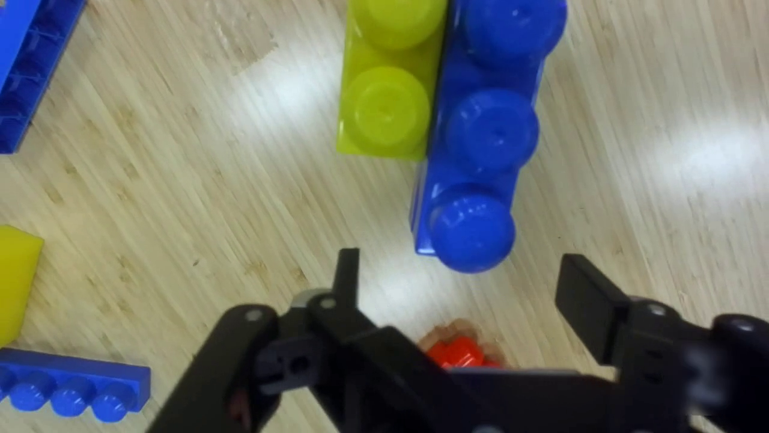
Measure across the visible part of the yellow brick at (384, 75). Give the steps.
Physical span: about 3.0 cm
Edges: (343, 72), (436, 80)
Apparent span = sqrt((436 - 343)^2 + (80 - 72)^2) = 93 px
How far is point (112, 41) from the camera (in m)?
0.30
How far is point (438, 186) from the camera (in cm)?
13.8
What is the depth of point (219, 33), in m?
0.30
